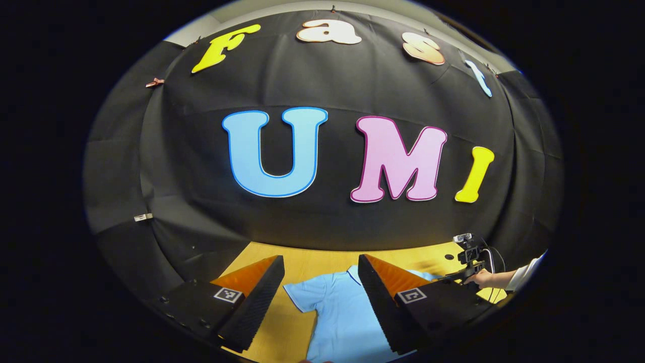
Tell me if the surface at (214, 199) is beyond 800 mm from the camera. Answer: No.
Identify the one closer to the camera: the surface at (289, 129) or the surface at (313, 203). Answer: surface at (289, 129)
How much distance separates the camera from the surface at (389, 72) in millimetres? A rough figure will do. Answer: 380
